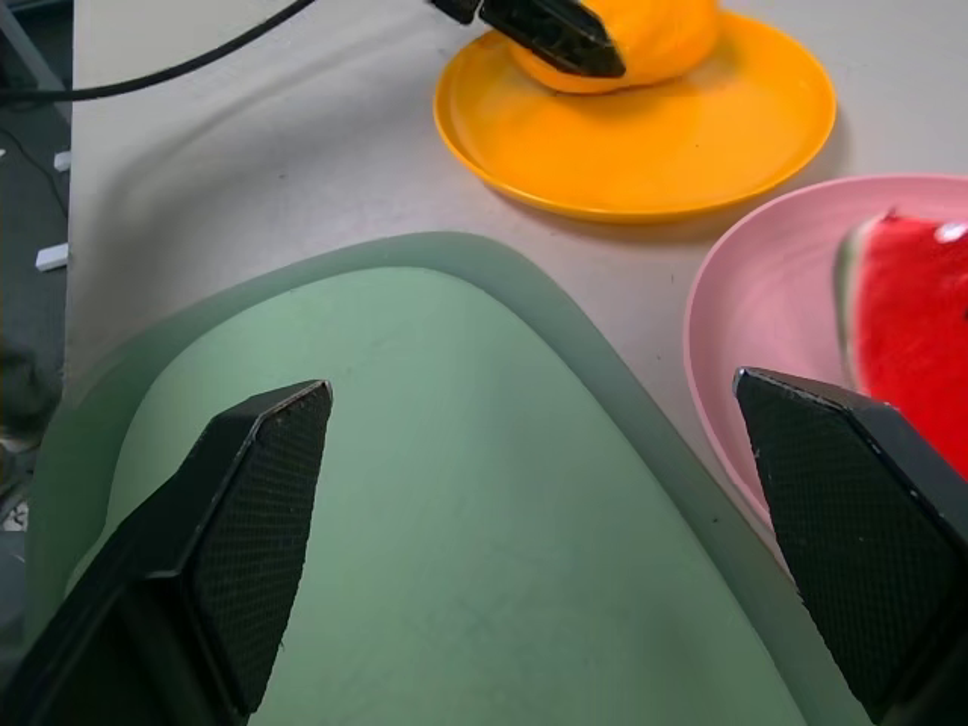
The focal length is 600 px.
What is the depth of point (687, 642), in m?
0.164
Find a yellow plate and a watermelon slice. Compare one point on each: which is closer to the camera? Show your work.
Yellow plate: pixel (701, 142), depth ≈ 29.3 cm
Watermelon slice: pixel (902, 265), depth ≈ 21.7 cm
Compare the depths: 21.7 < 29.3
Closer to the camera: watermelon slice
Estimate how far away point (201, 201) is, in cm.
30.5
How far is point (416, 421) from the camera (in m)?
0.214
